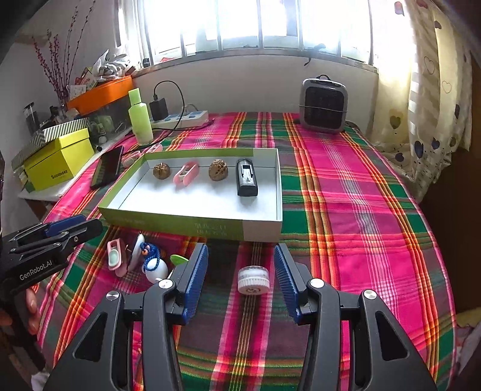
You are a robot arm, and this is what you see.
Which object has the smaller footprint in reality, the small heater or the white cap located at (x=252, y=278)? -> the white cap
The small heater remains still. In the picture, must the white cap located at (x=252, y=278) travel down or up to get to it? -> up
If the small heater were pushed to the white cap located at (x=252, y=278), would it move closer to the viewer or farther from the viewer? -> closer
